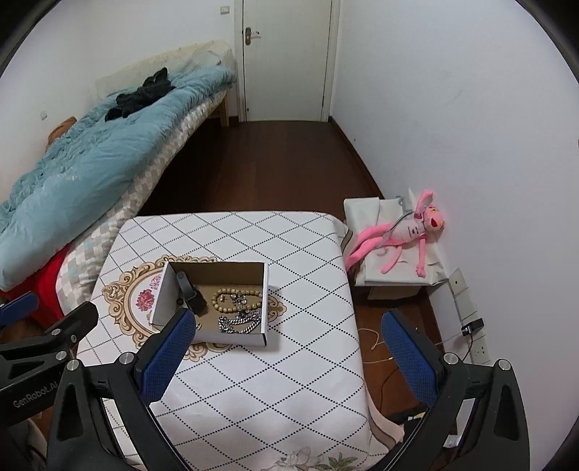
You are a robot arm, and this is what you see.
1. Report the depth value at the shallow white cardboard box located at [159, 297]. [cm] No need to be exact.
31 cm
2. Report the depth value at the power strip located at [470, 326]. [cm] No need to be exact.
46 cm
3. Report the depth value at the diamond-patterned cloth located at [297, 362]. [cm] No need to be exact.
32 cm
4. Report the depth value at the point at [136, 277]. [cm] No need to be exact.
40 cm
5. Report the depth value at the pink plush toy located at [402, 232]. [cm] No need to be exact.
76 cm
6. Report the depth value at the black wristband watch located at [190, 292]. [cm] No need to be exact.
34 cm
